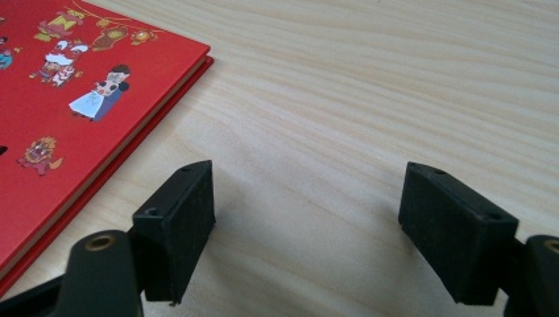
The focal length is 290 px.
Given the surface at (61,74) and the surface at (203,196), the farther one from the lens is the surface at (61,74).
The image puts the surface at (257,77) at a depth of fourteen centimetres.
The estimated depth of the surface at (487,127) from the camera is thirteen centimetres.
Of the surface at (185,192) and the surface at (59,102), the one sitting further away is the surface at (59,102).
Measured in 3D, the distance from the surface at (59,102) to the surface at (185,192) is nine centimetres.
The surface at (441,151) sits twelve centimetres from the camera.
